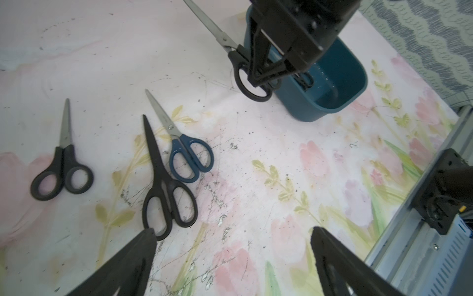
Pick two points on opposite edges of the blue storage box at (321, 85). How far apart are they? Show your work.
Actual size: about 17.5 cm
Edge pixels: (288, 111), (357, 60)
Size in pixels = sqrt((357 - 288)^2 + (111 - 60)^2) = 86 px
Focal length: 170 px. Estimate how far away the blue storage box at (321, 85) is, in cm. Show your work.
Depth = focal length * actual size / size in pixels = 170 * 17.5 / 86 = 34.6 cm
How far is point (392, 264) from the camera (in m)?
0.277
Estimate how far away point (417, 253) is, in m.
0.291
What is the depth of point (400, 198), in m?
0.322
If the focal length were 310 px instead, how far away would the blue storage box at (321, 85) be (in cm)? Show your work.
Depth = focal length * actual size / size in pixels = 310 * 17.5 / 86 = 63.1 cm
